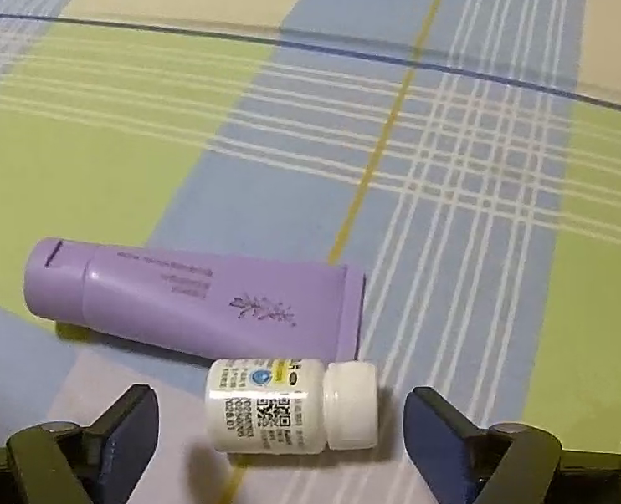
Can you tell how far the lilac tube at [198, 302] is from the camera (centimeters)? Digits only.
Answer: 19.2
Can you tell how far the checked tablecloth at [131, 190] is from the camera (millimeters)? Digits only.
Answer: 250
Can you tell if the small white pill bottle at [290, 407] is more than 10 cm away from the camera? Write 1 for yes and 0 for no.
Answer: 1
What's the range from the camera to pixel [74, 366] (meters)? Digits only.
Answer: 0.205
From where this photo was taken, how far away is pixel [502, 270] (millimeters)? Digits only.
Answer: 210
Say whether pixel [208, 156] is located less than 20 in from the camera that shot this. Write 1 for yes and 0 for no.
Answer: 1
